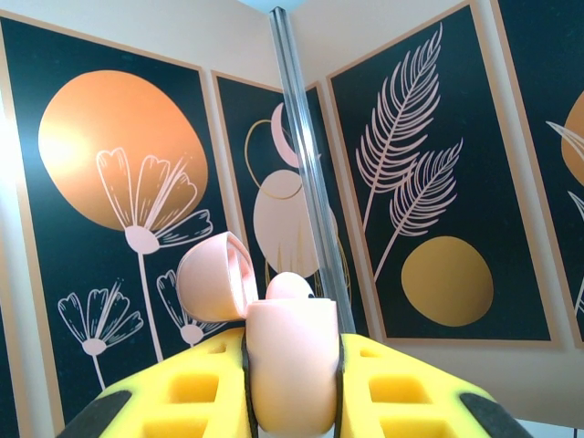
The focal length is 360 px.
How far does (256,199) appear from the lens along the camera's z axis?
29.66 inches

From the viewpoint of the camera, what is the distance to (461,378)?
2.317 feet

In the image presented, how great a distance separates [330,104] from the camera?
0.85 metres

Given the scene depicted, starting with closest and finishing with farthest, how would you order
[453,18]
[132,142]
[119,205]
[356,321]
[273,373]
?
1. [273,373]
2. [119,205]
3. [132,142]
4. [453,18]
5. [356,321]

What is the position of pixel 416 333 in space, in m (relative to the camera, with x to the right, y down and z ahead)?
(0.268, 0.239, 0.763)

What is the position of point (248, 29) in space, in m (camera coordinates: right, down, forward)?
(-0.098, -0.449, 0.841)

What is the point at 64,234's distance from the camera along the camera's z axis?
1.547 feet

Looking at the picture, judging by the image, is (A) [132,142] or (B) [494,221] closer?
(A) [132,142]

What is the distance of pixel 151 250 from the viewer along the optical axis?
1.836 feet

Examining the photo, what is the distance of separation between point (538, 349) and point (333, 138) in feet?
1.91

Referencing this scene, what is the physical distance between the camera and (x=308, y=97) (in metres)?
0.89

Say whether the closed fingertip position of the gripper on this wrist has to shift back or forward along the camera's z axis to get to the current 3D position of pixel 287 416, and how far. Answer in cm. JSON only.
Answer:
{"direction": "back", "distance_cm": 3.2}

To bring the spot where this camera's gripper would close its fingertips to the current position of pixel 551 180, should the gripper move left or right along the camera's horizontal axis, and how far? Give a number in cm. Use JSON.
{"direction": "right", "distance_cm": 43.2}

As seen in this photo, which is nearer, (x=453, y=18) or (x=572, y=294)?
(x=572, y=294)

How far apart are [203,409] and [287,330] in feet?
0.07

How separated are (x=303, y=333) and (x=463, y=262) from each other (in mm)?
705

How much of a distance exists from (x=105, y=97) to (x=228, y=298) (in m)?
0.57

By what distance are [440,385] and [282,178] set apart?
773mm

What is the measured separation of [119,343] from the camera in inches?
19.56

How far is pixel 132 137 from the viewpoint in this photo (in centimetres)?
57.1

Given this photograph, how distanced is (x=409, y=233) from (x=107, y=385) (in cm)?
60.0

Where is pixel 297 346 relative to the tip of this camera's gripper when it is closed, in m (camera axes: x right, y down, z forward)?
(0.000, -0.009, -0.021)

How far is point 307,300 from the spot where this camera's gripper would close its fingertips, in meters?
0.03

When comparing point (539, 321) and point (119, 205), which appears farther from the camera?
point (539, 321)

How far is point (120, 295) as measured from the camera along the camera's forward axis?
20.13 inches

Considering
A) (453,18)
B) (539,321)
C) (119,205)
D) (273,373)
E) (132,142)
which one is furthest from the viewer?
(453,18)

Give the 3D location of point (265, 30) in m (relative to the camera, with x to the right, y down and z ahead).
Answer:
(-0.062, -0.473, 0.891)
